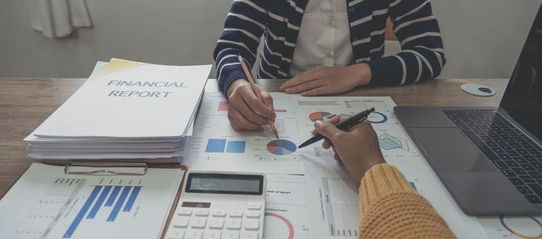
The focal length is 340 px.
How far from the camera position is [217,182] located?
18.5 inches

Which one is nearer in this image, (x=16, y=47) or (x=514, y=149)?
(x=514, y=149)

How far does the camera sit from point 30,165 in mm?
535

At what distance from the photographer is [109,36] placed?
1817mm

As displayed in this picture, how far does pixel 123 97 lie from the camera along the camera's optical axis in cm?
64

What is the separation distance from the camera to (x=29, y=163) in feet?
1.78

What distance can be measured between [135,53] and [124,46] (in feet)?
0.22

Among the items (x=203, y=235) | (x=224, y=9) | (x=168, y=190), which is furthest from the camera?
(x=224, y=9)

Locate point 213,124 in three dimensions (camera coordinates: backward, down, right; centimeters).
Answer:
(-66, 1, -11)

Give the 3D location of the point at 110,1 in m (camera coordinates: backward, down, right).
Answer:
(-1.72, -0.60, -0.82)

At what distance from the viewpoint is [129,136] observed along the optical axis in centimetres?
52

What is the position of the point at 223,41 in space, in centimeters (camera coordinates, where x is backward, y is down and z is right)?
(-89, -20, -13)

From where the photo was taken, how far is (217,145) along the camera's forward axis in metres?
0.60

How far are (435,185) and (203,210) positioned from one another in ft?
1.14

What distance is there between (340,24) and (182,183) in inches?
26.3

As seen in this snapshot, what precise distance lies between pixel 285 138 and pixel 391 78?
38cm

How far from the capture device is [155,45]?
6.09 ft

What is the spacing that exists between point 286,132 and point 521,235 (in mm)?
379

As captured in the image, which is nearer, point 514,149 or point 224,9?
point 514,149

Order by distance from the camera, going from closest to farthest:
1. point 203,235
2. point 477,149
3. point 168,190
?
1. point 203,235
2. point 168,190
3. point 477,149

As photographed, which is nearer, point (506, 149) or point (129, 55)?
point (506, 149)

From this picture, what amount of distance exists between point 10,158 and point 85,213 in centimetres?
23

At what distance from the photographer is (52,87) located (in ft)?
2.64
